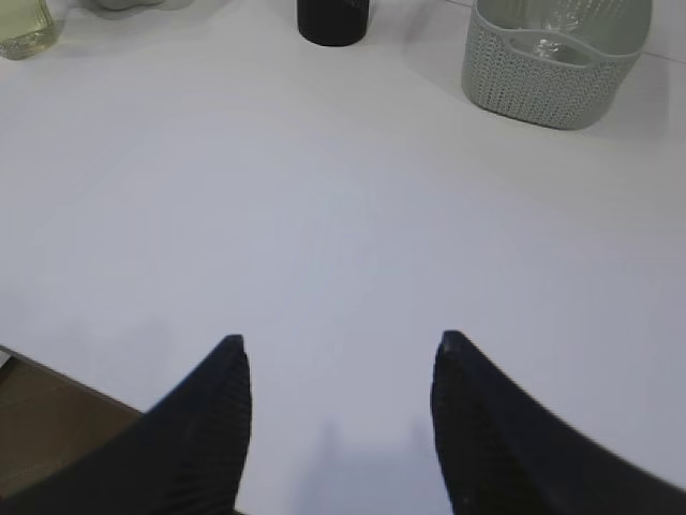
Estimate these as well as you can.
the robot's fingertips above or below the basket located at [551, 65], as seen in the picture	Below.
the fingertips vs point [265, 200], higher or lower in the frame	Lower.
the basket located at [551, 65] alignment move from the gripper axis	0.188 m right, 0.019 m up.
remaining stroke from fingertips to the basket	0.369 m.
